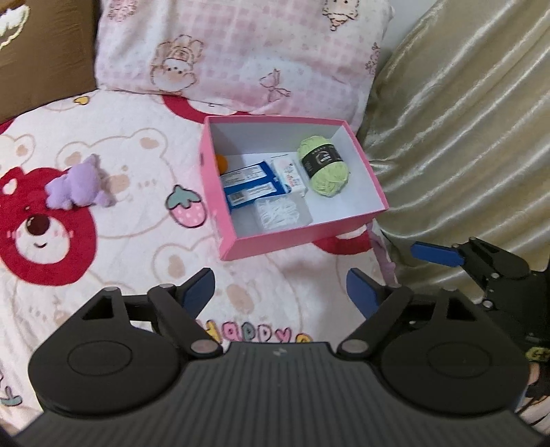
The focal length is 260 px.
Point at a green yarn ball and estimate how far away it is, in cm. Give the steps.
Pixel: (326, 170)
Edges: (304, 139), (339, 191)
Span in the image = √((339 − 304)² + (191 − 139)²) = 63 px
Actual span ≈ 12.4 cm
Distance from the camera = focal length × actual span / span in the image = 260 × 12.4 / 63 = 51.2 cm
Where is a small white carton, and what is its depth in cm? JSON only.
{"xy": [289, 175], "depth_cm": 48.6}
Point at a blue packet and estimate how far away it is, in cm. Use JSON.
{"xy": [253, 189], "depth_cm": 44.1}
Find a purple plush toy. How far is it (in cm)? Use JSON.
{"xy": [77, 187], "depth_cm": 31.0}
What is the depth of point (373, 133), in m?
0.88
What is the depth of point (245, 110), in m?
0.53
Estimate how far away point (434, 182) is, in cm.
65.2
